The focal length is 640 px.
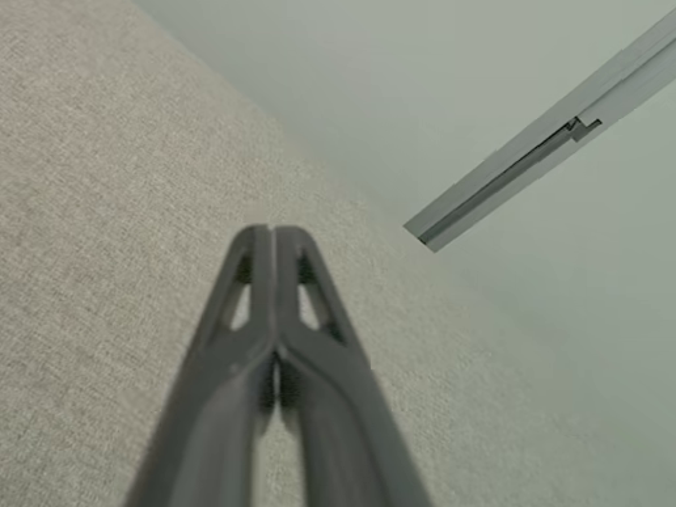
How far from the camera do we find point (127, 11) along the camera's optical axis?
1.316 feet

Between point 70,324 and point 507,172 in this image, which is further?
point 507,172

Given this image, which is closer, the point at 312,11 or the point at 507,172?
the point at 312,11

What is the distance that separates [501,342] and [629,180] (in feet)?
1.300

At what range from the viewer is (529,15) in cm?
65.1

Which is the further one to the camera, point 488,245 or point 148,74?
point 488,245

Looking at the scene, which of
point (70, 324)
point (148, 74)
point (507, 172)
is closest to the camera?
point (70, 324)

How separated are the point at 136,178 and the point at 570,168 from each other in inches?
24.07

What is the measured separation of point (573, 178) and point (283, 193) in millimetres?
507

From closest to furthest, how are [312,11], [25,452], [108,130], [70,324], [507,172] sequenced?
[25,452] → [70,324] → [108,130] → [312,11] → [507,172]

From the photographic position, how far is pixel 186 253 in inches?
10.87

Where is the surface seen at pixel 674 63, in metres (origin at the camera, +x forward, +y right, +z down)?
(0.691, 0.357, -0.201)

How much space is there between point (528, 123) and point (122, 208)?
0.571 meters

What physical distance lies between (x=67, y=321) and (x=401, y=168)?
591mm

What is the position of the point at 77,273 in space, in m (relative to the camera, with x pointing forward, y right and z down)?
(0.227, -0.092, 0.008)

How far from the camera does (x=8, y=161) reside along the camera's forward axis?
0.758ft

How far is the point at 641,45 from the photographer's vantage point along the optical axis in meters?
0.677

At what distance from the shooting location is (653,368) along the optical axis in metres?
0.950

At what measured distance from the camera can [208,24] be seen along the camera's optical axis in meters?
0.656

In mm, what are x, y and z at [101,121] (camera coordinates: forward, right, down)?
(289, -110, -60)

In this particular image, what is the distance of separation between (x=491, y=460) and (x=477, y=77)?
1.486 feet

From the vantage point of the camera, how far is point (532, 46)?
674 millimetres

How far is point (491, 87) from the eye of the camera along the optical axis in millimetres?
703
